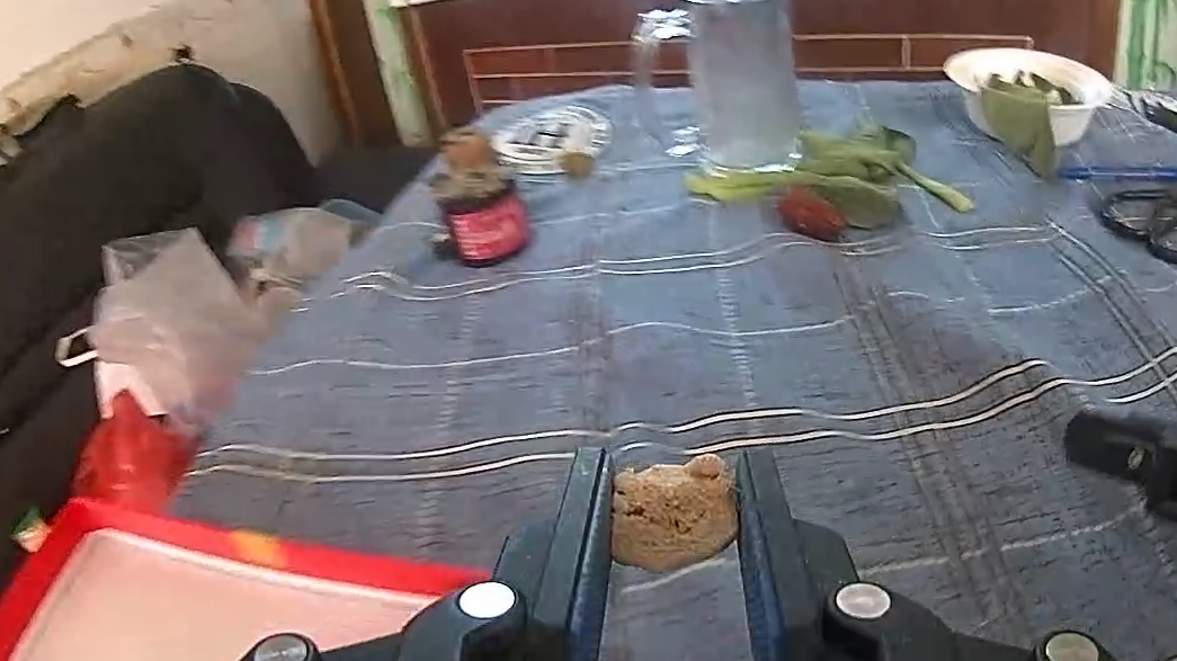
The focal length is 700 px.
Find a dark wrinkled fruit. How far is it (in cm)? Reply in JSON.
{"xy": [803, 211], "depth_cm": 43.6}
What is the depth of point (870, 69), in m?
0.978
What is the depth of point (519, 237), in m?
0.465
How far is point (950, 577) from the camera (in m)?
0.232
